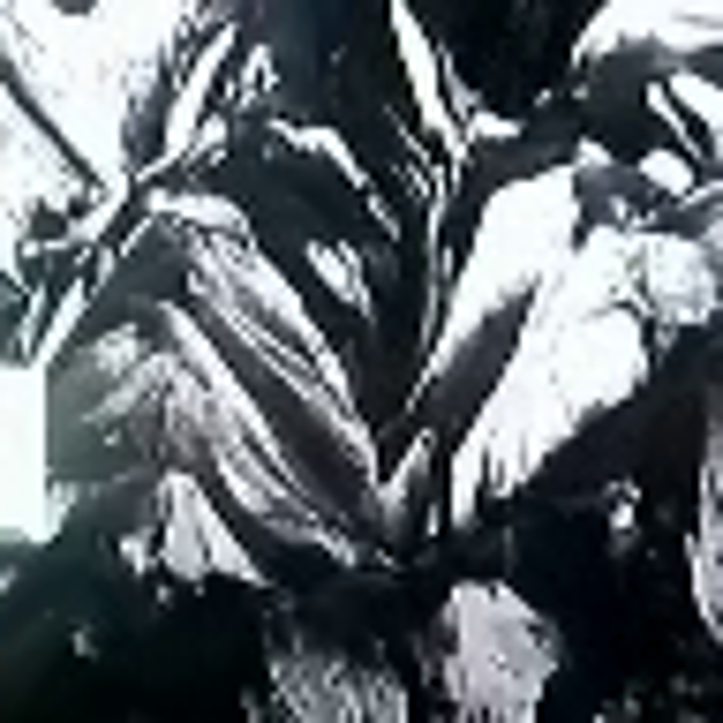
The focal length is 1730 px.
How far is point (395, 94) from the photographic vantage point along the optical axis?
14.61 inches

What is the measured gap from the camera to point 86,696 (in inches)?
15.42

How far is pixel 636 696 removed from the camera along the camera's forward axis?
0.39 m

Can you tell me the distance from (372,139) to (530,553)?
0.320 feet

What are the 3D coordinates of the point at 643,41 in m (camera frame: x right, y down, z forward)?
(0.059, -0.067, 0.367)

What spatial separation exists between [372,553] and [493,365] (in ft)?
0.16

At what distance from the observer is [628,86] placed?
1.209ft

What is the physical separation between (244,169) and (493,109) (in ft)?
0.18

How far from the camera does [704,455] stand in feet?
1.25

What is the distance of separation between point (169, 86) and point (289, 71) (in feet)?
0.09

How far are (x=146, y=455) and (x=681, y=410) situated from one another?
0.388 ft

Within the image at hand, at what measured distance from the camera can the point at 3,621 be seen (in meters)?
0.39

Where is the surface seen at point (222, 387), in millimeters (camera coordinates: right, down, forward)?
(-31, 6, 382)

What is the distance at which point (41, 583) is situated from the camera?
38.9 cm

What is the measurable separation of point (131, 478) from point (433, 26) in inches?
4.66

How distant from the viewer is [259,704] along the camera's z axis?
0.39m

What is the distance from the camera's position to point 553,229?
374 millimetres

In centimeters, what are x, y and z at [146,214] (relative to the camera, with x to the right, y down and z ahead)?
(-4.6, -3.2, 37.7)
